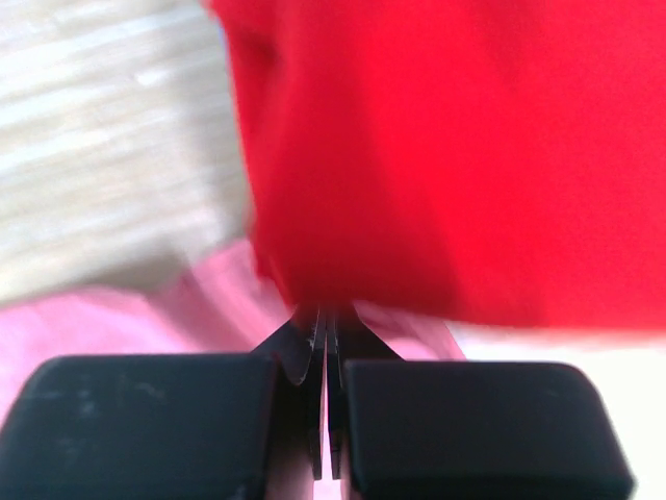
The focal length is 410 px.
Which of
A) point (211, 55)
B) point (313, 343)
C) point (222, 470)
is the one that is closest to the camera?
point (222, 470)

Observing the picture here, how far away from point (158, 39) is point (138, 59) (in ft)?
0.039

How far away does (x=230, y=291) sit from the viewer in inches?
7.47

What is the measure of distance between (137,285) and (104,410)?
17.2 cm

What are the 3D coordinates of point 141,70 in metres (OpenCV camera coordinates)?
(-0.080, -0.074, 0.166)

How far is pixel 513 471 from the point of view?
2.9 cm

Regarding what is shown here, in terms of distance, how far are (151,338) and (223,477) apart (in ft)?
0.593

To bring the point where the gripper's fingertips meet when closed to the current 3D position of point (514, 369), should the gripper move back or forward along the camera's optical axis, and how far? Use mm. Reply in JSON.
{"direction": "back", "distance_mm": 115}

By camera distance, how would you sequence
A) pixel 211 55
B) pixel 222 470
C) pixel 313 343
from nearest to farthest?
pixel 222 470 < pixel 313 343 < pixel 211 55

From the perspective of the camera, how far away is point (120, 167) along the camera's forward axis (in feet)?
0.573

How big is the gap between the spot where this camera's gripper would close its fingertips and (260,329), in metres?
0.059

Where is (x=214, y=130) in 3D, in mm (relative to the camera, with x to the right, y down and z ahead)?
(-51, -51, 173)

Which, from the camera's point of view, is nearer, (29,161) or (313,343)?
(313,343)

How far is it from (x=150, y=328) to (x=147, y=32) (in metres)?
0.127

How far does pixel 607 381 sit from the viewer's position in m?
0.217

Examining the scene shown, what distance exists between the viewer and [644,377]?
21.8 centimetres

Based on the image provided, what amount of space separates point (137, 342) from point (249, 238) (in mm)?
74

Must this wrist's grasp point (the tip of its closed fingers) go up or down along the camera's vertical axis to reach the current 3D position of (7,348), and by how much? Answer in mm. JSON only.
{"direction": "down", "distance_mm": 29}

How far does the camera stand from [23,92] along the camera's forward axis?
0.544 ft

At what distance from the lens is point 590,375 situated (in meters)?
0.216

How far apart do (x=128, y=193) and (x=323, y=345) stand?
0.131m

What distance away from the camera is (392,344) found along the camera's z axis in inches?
7.77

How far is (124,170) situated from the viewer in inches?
6.89

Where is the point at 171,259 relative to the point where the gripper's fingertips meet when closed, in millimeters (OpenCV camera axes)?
(-72, -13, 36)

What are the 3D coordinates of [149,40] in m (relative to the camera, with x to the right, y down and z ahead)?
(-0.075, -0.085, 0.164)

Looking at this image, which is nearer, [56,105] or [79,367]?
[79,367]

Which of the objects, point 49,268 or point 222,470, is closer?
point 222,470
